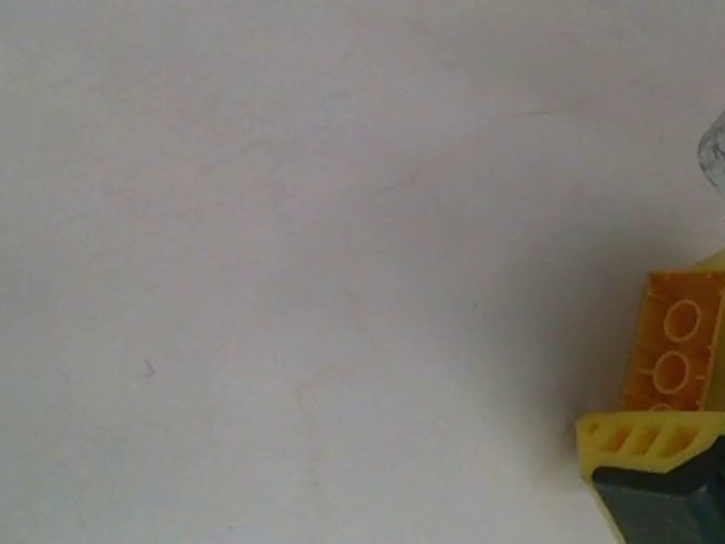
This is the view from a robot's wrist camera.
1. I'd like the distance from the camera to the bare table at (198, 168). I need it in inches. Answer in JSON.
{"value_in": 7.7}
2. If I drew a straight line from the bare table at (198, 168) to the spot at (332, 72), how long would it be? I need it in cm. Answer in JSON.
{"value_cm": 4.6}
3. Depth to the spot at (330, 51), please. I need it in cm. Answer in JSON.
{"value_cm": 21.2}
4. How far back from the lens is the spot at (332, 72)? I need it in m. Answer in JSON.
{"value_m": 0.212}
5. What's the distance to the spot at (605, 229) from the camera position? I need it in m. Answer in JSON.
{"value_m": 0.251}
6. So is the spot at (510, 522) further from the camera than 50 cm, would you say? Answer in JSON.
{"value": false}
